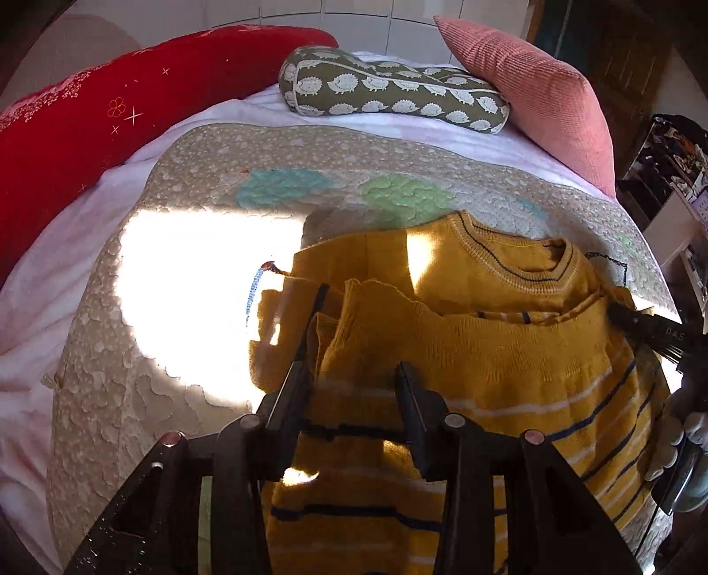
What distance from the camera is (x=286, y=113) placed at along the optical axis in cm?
33.4

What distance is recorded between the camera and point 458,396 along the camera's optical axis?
0.132 meters

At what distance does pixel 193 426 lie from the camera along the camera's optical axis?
13.6 cm

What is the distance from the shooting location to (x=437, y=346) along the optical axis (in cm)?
14.3

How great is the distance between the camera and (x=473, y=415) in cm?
12.8

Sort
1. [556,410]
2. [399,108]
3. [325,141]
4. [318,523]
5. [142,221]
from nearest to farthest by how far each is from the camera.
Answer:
1. [318,523]
2. [556,410]
3. [142,221]
4. [325,141]
5. [399,108]

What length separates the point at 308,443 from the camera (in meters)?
0.103

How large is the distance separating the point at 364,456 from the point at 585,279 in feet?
0.849

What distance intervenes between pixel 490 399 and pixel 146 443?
0.218m

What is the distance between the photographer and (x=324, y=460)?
0.102 m

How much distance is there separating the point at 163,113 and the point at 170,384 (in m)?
0.416

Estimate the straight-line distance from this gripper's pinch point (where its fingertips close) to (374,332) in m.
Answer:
0.021

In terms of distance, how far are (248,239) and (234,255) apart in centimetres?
1.9

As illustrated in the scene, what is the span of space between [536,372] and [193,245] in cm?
28.0

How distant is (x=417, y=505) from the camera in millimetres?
96

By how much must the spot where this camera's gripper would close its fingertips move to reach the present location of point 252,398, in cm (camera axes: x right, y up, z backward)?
(-6.1, -2.7, -2.1)

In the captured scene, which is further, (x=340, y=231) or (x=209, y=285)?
(x=340, y=231)

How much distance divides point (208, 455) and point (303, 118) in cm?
43.8

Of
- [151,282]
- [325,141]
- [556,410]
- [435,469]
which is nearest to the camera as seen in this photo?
[435,469]

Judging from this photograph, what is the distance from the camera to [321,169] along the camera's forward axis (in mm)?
263

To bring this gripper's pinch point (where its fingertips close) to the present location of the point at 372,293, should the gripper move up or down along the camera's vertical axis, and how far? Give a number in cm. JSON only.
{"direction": "up", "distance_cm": 3.7}

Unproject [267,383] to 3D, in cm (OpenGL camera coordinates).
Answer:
(-4.6, -4.7, -13.9)

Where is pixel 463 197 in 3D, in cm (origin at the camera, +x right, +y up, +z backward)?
(11.7, 10.7, -25.8)

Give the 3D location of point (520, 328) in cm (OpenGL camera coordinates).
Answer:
(11.4, -2.1, -15.9)

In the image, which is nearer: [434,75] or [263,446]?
[263,446]

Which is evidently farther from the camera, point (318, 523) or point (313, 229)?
point (313, 229)

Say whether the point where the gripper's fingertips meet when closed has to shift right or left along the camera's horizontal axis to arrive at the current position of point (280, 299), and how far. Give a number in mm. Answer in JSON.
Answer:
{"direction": "left", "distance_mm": 42}
